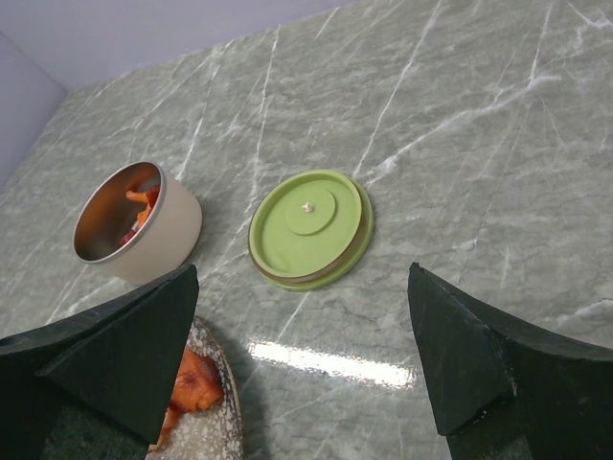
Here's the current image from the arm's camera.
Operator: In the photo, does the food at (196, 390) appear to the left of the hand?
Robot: yes
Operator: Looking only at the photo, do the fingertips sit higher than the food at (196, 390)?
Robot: yes
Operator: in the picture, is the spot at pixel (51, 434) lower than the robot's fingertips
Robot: yes
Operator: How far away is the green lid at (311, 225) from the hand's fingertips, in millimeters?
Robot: ~170 millimeters
